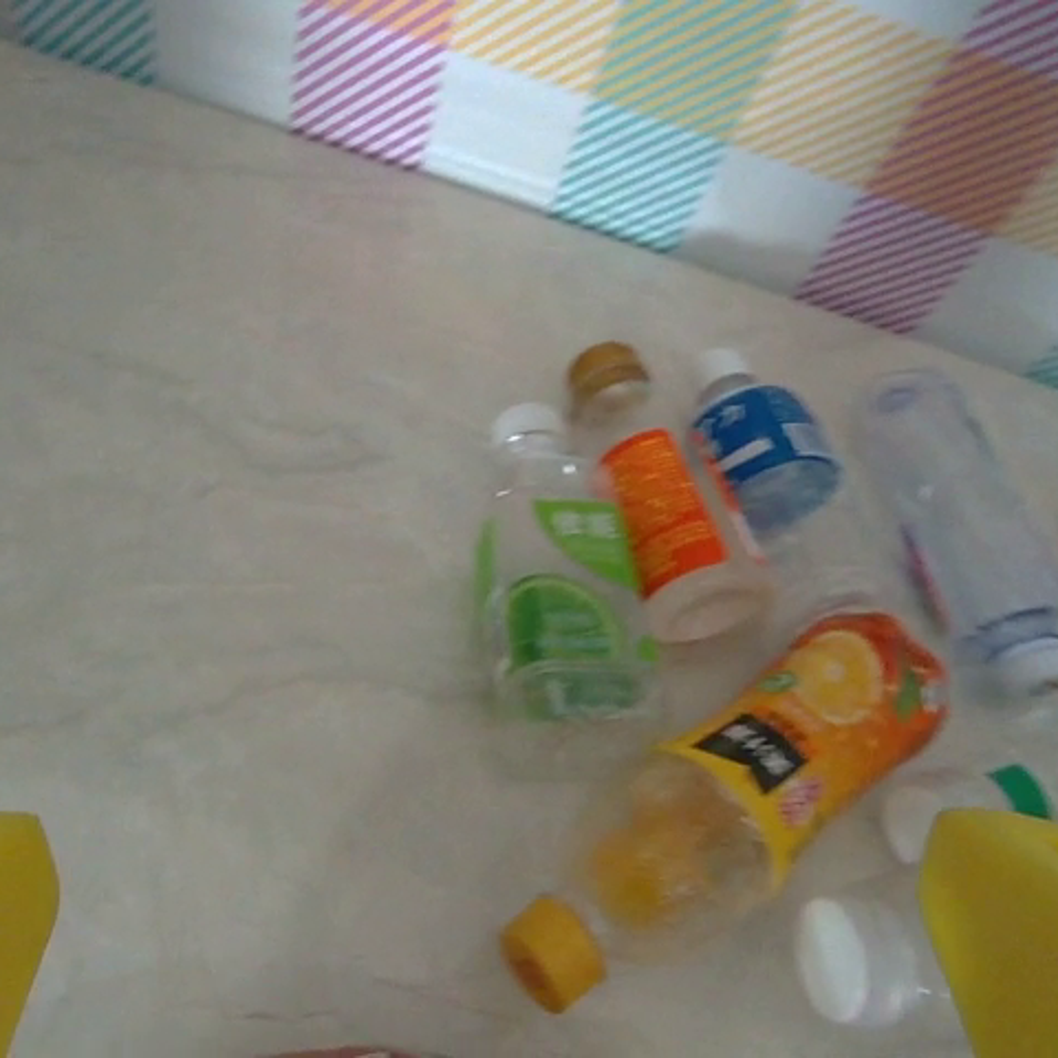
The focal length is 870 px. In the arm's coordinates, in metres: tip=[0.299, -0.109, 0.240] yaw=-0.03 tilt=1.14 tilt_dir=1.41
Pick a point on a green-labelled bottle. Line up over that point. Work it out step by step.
Green-labelled bottle: at (558, 583)
Spot straight below the gripper: below the picture
Error right in the picture ≈ 0.074 m
Error up in the picture ≈ 0.155 m
Picture right, in the arm's axes = (cos(yaw), sin(yaw)) = (cos(-0.03), sin(-0.03)) = (1.000, -0.030)
Picture up, in the arm's axes = (-sin(yaw), cos(yaw)) = (0.030, 1.000)
Move = error right · picture right + error up · picture up = 0.074 · (1.000, -0.030) + 0.155 · (0.030, 1.000) = (0.079, 0.153) m
Goal = tip + move = (0.299, -0.109) + (0.079, 0.153) = (0.378, 0.044) m
Length of the move = √(0.079² + 0.153²) = 0.172 m
Lined up to begin with (within 0.02 m)? 0.172 ≥ 0.02, so no
